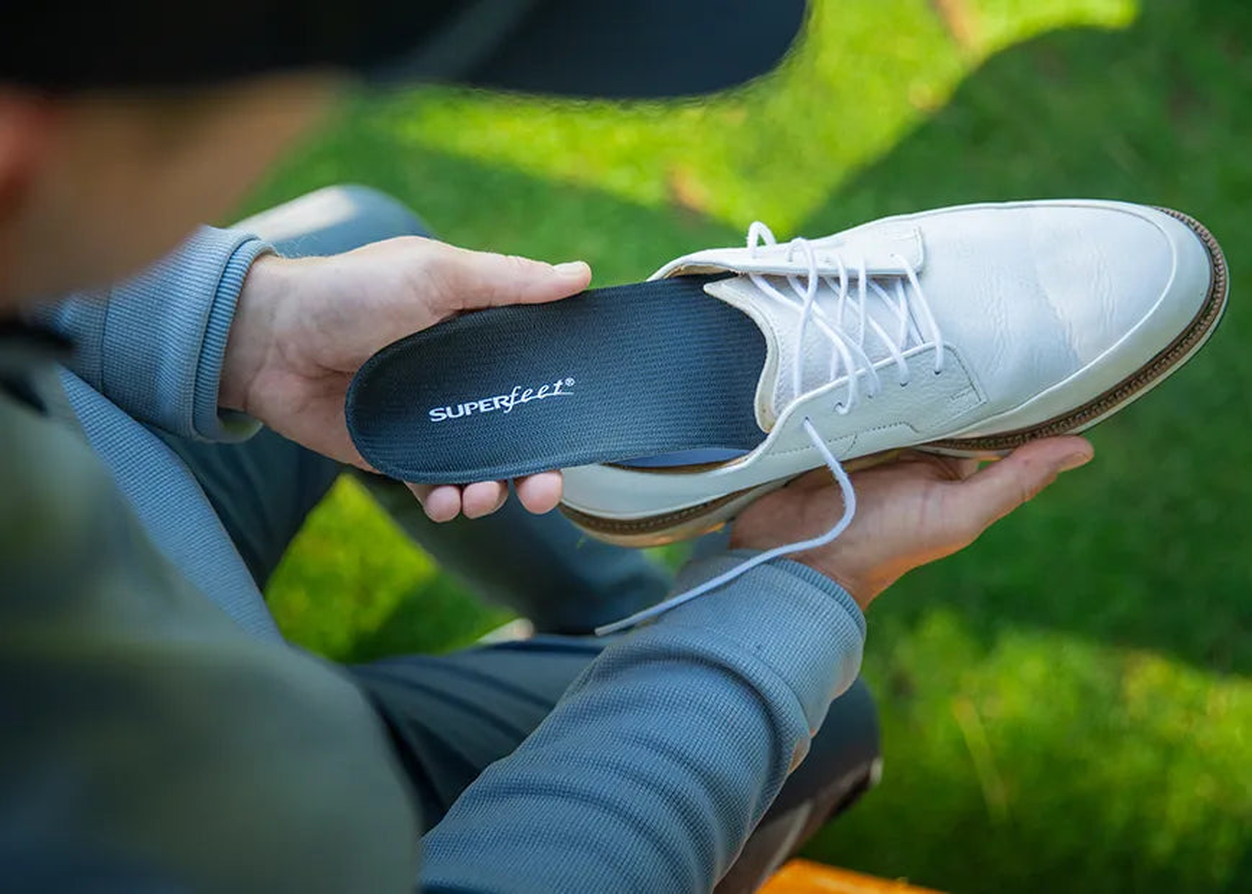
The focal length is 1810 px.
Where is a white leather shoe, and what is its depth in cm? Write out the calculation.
Position in the image: (926, 345)
Opposite edges: (569, 472), (1215, 247)
Size in pixels = √((1215 − 569)² + (472 − 247)²) = 684 px
Physical size ≈ 30.1 cm
Distance = focal length × physical size / size in pixels = 1810 × 30.1 / 684 = 79.7 cm
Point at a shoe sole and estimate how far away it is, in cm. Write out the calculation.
Position in the image: (982, 444)
Opposite edges: (596, 537), (1225, 306)
Size in pixels = √((1225 − 596)² + (537 − 306)²) = 670 px
Physical size ≈ 30.2 cm
Distance = focal length × physical size / size in pixels = 1810 × 30.2 / 670 = 81.6 cm
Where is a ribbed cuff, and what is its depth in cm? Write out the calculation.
Position in the image: (217, 352)
Opposite edges: (211, 440), (240, 244)
Size in pixels = √((240 − 211)² + (440 − 244)²) = 198 px
Physical size ≈ 7.9 cm
Distance = focal length × physical size / size in pixels = 1810 × 7.9 / 198 = 72.2 cm
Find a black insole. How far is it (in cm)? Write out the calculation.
Position in the image: (561, 387)
Opposite edges: (348, 418), (763, 355)
Size in pixels = √((763 − 348)² + (418 − 355)²) = 420 px
Physical size ≈ 18.2 cm
Distance = focal length × physical size / size in pixels = 1810 × 18.2 / 420 = 78.4 cm
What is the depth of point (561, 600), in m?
0.870
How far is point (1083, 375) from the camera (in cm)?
79.5
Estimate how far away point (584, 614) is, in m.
0.878
